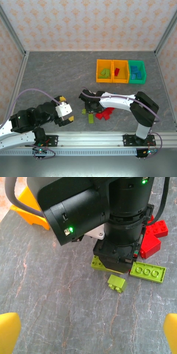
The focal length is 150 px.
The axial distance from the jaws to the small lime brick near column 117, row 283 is 176 millimeters.
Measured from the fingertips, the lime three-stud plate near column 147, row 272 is 240 millimeters away.
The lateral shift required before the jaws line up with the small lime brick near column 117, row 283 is 51 millimeters to the right.
